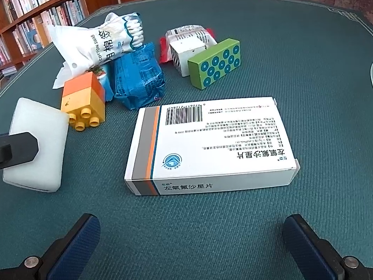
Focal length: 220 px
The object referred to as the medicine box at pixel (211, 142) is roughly 3.9 in long.
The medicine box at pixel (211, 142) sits 5.1 in from the camera.
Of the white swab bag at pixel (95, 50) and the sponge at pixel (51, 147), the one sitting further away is the white swab bag.
